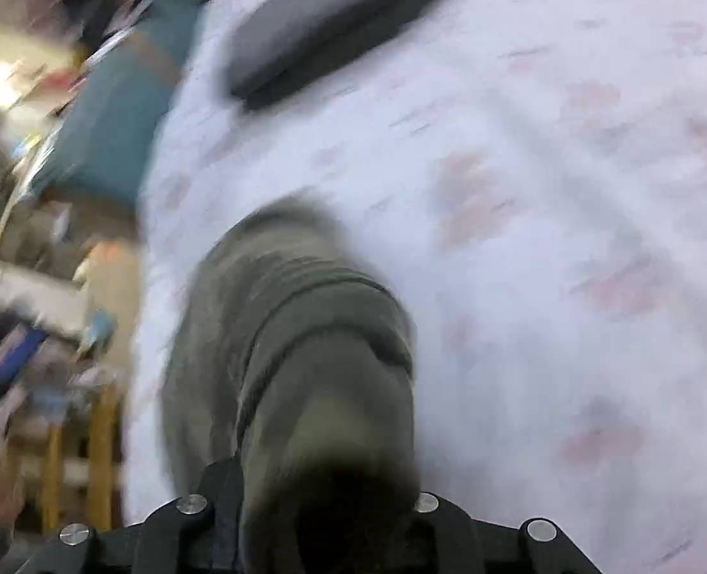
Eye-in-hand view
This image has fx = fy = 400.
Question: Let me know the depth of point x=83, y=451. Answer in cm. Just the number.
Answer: 129.4

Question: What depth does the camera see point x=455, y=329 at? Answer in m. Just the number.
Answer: 0.225

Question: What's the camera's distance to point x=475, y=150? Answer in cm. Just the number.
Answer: 25.8

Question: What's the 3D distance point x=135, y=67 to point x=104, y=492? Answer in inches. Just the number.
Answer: 57.2

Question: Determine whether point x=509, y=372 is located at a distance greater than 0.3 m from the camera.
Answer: no

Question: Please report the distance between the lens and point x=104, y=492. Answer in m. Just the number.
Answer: 1.148

